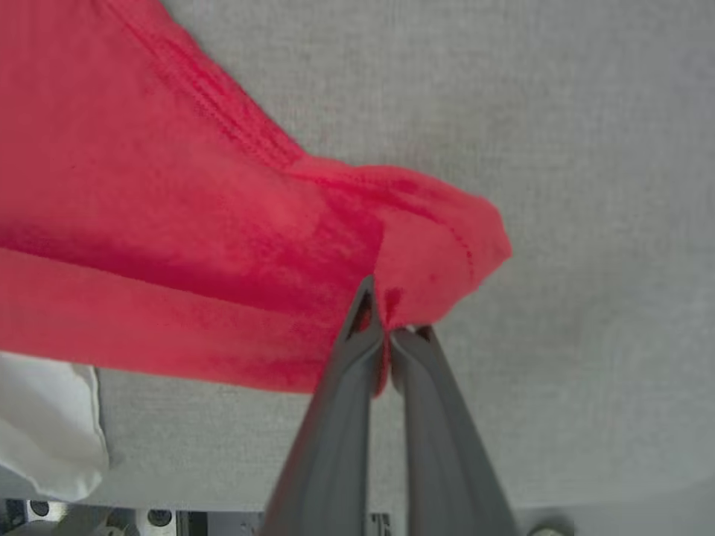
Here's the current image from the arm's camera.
Where along the depth axis is pixel (245, 492), counting from the camera? Round it. -> The depth is 18 cm.
Depth to the jersey seen at (130, 185), please. Round it. -> The depth is 16 cm.
What's the distance to pixel (453, 25) from the camera position? Round it. -> About 15 cm from the camera.
Pixel (258, 141) is how far from the camera? Round it. -> Approximately 15 cm.
